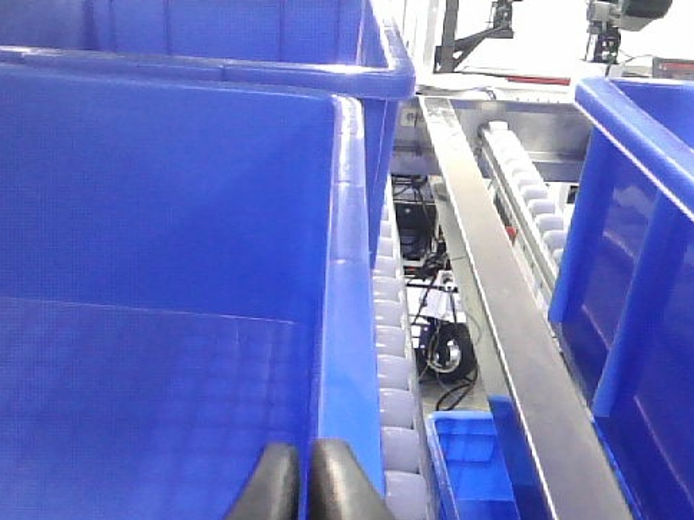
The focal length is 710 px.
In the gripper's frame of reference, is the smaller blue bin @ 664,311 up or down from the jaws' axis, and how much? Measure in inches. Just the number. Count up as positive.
-2
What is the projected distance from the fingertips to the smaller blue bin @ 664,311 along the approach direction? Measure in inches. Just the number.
9
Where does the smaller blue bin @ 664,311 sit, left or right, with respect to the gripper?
right
